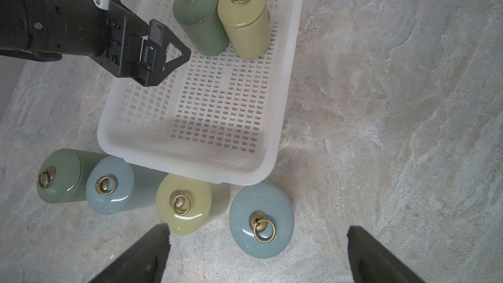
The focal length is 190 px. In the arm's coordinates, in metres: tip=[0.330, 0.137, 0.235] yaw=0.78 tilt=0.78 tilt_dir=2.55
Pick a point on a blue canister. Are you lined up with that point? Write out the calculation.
Blue canister: at (262, 217)
Where the gripper would land if lowered vertically: (279, 206)
Error right in the image ≈ -0.019 m
Error up in the image ≈ -0.012 m
Image right, in the arm's axes = (cos(yaw), sin(yaw)) = (cos(0.78), sin(0.78)) = (0.711, 0.703)
Image up, in the arm's axes = (-sin(yaw), cos(yaw)) = (-0.703, 0.711)
Move = error right × image right + error up × image up = -0.019 × (0.711, 0.703) + (-0.012) × (-0.703, 0.711) = (-0.005, -0.022) m
Goal = tip + move = (0.330, 0.137) + (-0.005, -0.022) = (0.325, 0.115) m
Length of the move = √((-0.005)² + (-0.022)²) = 0.023 m
Lined up (within 0.02 m)? 0.023 ≥ 0.02, so no
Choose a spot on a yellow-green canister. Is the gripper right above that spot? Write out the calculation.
Yellow-green canister: at (242, 8)
Where the gripper would land if lowered vertically: (279, 206)
Error right in the image ≈ -0.050 m
Error up in the image ≈ 0.264 m
Image right, in the arm's axes = (cos(yaw), sin(yaw)) = (cos(0.78), sin(0.78)) = (0.711, 0.703)
Image up, in the arm's axes = (-sin(yaw), cos(yaw)) = (-0.703, 0.711)
Move = error right × image right + error up × image up = -0.050 × (0.711, 0.703) + 0.264 × (-0.703, 0.711) = (-0.221, 0.153) m
Goal = tip + move = (0.330, 0.137) + (-0.221, 0.153) = (0.109, 0.290) m
Length of the move = √((-0.221)² + 0.153²) = 0.269 m
Lined up (within 0.02 m)? 0.269 ≥ 0.02, so no
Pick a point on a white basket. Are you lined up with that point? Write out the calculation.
White basket: at (197, 126)
Where the gripper would land if lowered vertically: (279, 206)
Error right in the image ≈ -0.163 m
Error up in the image ≈ 0.123 m
Image right, in the arm's axes = (cos(yaw), sin(yaw)) = (cos(0.78), sin(0.78)) = (0.711, 0.703)
Image up, in the arm's axes = (-sin(yaw), cos(yaw)) = (-0.703, 0.711)
Move = error right × image right + error up × image up = -0.163 × (0.711, 0.703) + 0.123 × (-0.703, 0.711) = (-0.202, -0.027) m
Goal = tip + move = (0.330, 0.137) + (-0.202, -0.027) = (0.128, 0.110) m
Length of the move = √((-0.202)² + (-0.027)²) = 0.204 m
Lined up (within 0.02 m)? 0.204 ≥ 0.02, so no
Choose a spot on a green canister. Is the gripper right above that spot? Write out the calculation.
Green canister: at (196, 0)
Where the gripper would land if lowered vertically: (279, 206)
Error right in the image ≈ -0.128 m
Error up in the image ≈ 0.293 m
Image right, in the arm's axes = (cos(yaw), sin(yaw)) = (cos(0.78), sin(0.78)) = (0.711, 0.703)
Image up, in the arm's axes = (-sin(yaw), cos(yaw)) = (-0.703, 0.711)
Move = error right × image right + error up × image up = -0.128 × (0.711, 0.703) + 0.293 × (-0.703, 0.711) = (-0.297, 0.118) m
Goal = tip + move = (0.330, 0.137) + (-0.297, 0.118) = (0.033, 0.255) m
Length of the move = √((-0.297)² + 0.118²) = 0.320 m
Lined up (within 0.02 m)? 0.320 ≥ 0.02, so no
